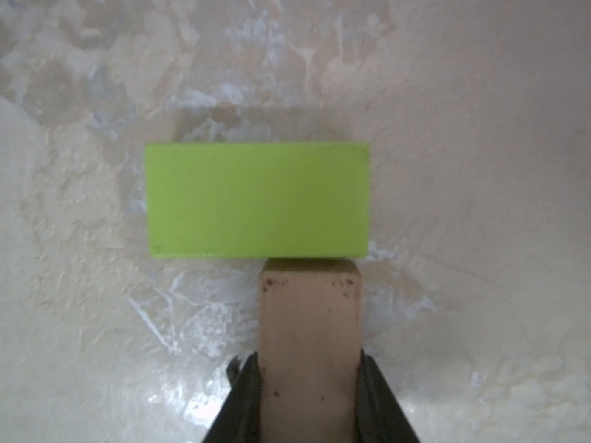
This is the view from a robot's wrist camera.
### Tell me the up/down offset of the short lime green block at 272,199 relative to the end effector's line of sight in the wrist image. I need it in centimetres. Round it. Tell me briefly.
Target offset 6 cm up.

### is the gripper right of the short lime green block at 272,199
yep

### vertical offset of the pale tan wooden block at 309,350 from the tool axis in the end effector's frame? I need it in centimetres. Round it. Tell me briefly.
Around 2 cm up, I think.

